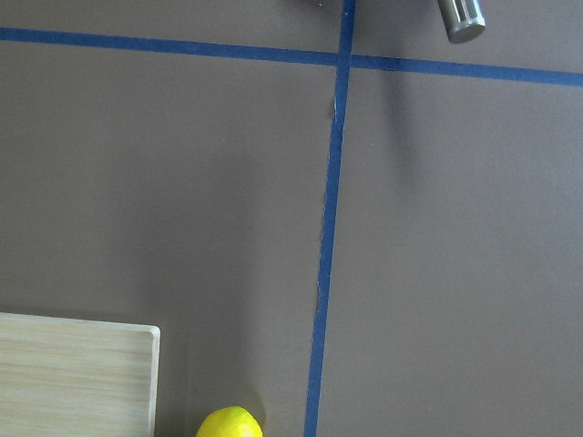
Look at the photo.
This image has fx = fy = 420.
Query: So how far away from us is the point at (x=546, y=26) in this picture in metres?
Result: approx. 0.337 meters
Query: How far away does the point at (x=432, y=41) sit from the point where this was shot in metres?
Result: approx. 0.338 meters
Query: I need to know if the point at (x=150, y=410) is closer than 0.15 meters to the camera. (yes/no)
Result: no
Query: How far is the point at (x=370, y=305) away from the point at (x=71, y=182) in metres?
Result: approx. 0.263 meters
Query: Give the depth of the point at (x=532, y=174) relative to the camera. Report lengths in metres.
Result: approx. 0.340 meters
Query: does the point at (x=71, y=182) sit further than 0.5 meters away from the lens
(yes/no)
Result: no
